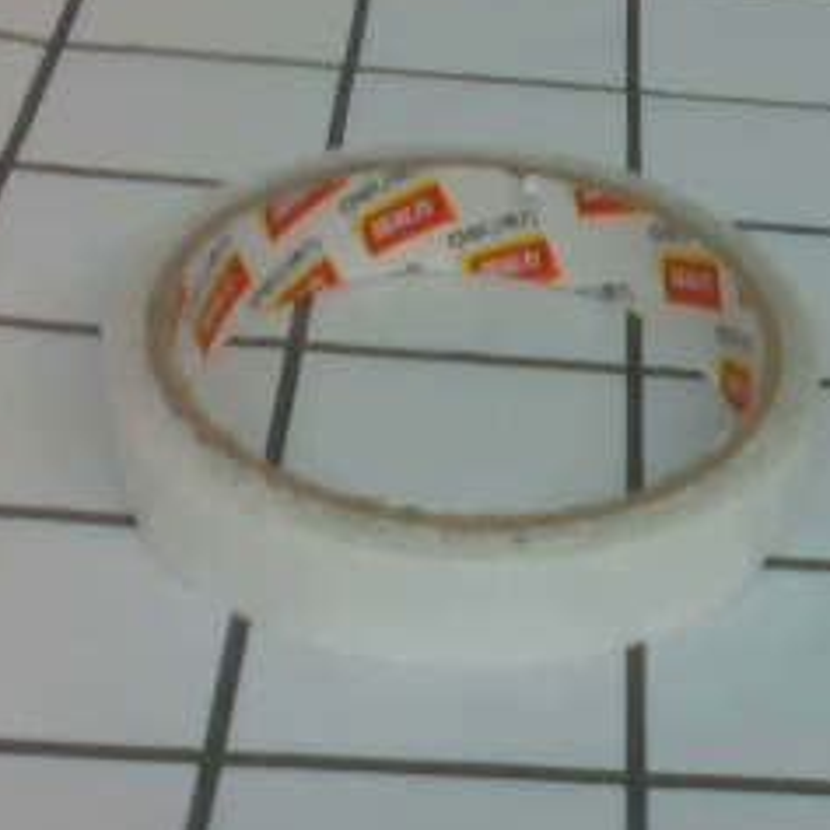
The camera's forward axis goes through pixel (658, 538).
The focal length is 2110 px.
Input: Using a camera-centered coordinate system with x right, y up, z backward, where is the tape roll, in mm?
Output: (-36, -4, -247)
